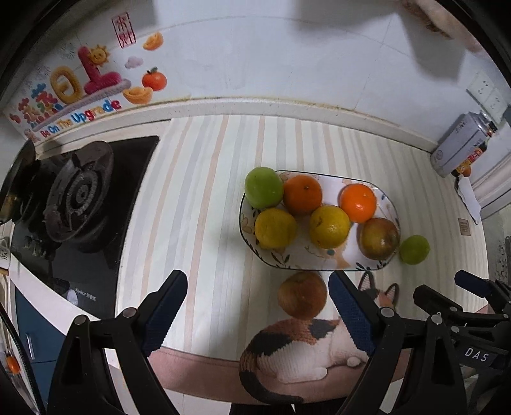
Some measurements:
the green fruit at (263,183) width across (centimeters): 5.3
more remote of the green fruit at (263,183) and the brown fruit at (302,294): green fruit
